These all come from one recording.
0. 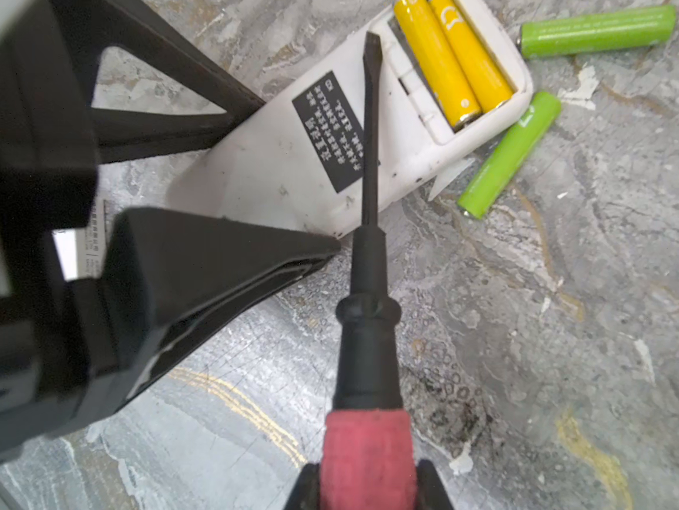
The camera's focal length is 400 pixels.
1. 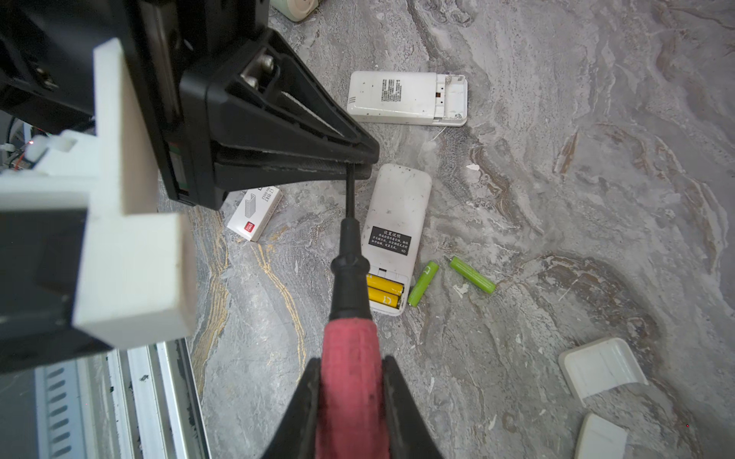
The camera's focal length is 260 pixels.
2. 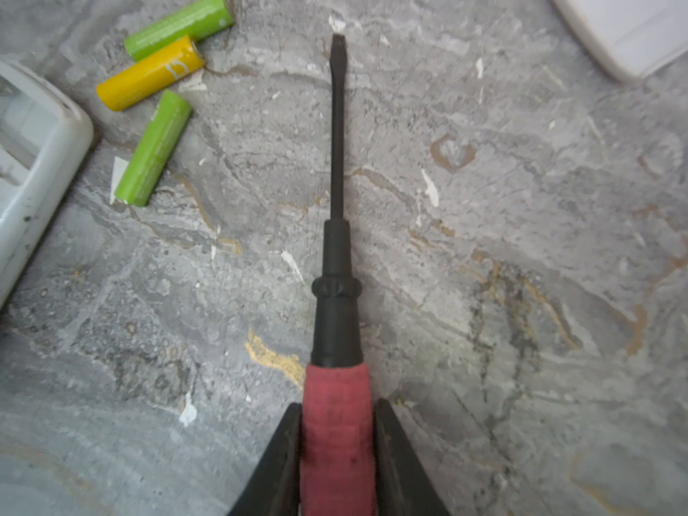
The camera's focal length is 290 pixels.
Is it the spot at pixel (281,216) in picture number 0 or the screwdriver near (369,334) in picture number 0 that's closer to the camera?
the screwdriver near (369,334) in picture number 0
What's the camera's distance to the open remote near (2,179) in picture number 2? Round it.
10 cm
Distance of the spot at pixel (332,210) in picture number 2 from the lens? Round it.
10 cm
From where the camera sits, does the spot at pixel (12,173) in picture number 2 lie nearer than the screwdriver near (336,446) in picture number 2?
nope
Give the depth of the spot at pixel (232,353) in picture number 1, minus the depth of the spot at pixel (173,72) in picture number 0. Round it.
12 cm
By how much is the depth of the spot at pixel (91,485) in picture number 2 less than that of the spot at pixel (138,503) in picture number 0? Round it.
6 cm
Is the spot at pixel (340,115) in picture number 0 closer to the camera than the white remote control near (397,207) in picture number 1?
yep
